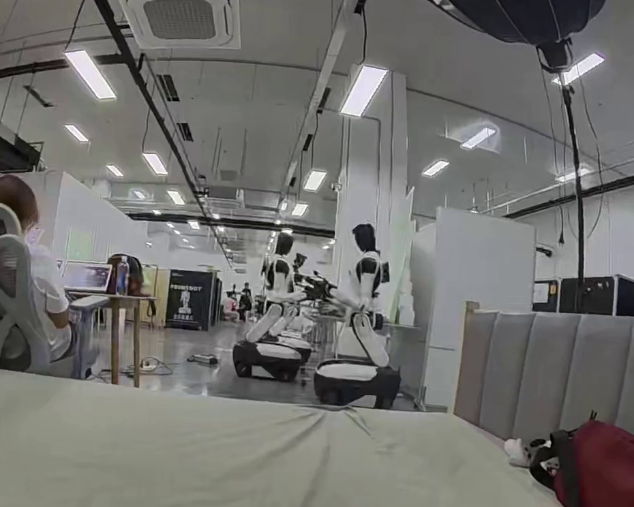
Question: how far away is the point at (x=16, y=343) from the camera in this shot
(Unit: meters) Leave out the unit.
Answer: 1.037

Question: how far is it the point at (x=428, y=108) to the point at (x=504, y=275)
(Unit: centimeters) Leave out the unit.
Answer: 466.8

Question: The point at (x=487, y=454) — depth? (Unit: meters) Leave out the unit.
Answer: 0.772

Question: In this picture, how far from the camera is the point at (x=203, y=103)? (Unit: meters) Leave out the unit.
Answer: 6.843

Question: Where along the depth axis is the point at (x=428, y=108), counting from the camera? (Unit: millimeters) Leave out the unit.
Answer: 6907

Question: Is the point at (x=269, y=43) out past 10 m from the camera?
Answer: no

